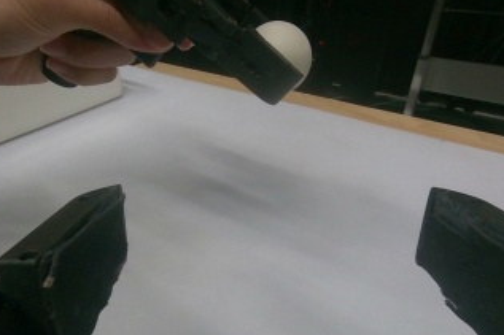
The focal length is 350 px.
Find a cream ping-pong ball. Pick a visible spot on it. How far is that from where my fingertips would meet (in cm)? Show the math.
Where the fingertips would meet: pixel (263, 205), depth ≈ 11.2 cm
Cream ping-pong ball: pixel (282, 34), depth ≈ 18.6 cm
Forward = object depth − fingertip depth = 18.6 − 11.2 = 7.4 cm
Right of the fingertips ≈ 1.6 cm
Down from the fingertips ≈ -8.8 cm
Straight-line distance = √(forward² + right² + down²) = √(7.4² + 1.6² + (-8.8)²) = 11.6 cm
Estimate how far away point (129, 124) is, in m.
0.445
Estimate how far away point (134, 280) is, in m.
0.240
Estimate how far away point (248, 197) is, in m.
0.314
